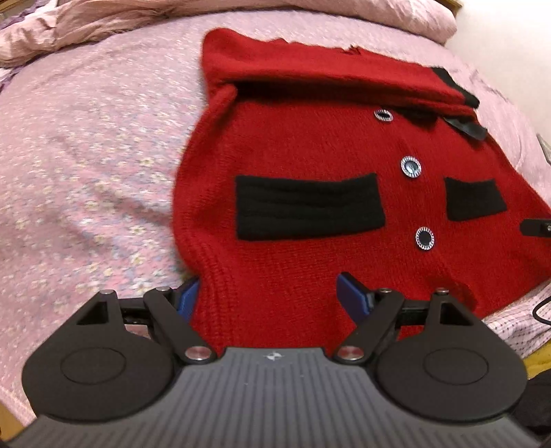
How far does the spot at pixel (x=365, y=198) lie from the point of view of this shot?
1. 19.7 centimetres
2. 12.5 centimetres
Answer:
1
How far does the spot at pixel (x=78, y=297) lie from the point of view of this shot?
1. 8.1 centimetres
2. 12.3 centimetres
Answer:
2
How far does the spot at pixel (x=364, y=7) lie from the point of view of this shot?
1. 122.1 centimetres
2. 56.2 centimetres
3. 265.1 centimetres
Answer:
2
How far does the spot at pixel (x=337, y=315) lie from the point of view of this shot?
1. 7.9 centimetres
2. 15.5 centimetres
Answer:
2
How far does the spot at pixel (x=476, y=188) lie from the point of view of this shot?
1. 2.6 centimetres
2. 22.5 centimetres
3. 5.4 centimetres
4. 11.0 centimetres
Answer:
2
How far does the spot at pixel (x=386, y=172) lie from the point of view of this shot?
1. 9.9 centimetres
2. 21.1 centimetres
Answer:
2
